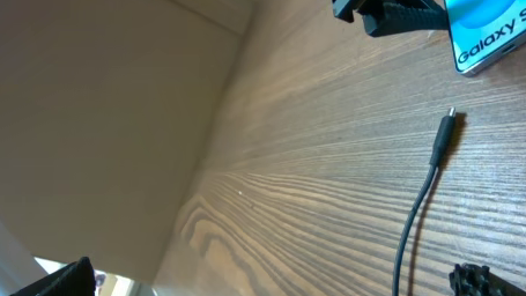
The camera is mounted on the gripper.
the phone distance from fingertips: 23.6 cm
